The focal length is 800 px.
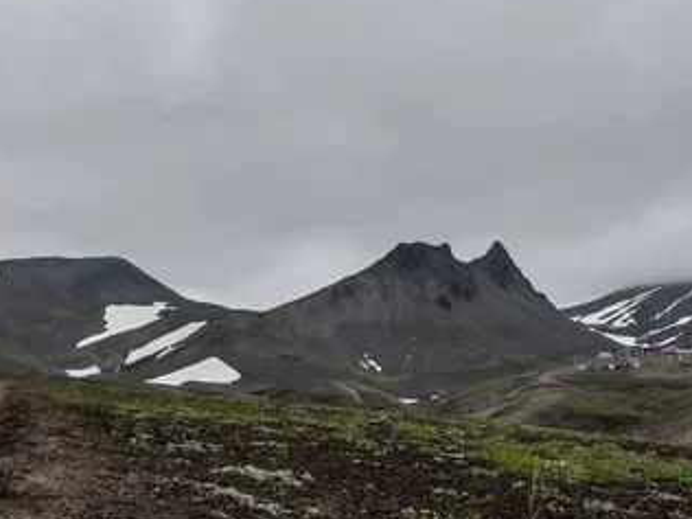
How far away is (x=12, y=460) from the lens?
24.0m

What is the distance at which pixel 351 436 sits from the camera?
42661mm

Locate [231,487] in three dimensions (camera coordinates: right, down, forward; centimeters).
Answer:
(-313, 632, 2272)

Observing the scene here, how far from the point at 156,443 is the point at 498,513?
50.1ft

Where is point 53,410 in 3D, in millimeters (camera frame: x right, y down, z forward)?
(-15255, 7960, 44001)

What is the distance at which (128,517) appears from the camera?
693 inches

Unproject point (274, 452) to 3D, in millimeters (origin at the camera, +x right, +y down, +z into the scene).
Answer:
(-2765, 7714, 32536)

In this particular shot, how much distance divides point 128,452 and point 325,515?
11345 millimetres

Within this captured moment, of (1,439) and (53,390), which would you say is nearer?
(1,439)

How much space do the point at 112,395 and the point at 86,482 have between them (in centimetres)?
5656

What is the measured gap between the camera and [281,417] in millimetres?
60052

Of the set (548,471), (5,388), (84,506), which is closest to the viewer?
(84,506)

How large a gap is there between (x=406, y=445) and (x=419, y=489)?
14491 mm

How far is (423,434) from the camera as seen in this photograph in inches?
1911

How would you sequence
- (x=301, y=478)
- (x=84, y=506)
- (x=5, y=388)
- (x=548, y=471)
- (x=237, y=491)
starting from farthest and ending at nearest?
(x=5, y=388), (x=548, y=471), (x=301, y=478), (x=237, y=491), (x=84, y=506)

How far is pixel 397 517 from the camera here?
65.4 feet

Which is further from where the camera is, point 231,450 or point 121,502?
point 231,450

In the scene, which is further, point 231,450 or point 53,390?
point 53,390

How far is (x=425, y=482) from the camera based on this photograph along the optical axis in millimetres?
26696

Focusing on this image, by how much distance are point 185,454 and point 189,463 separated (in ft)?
7.39

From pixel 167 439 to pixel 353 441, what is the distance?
32.4ft

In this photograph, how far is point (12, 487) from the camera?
19.6 m

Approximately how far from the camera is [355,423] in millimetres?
56735
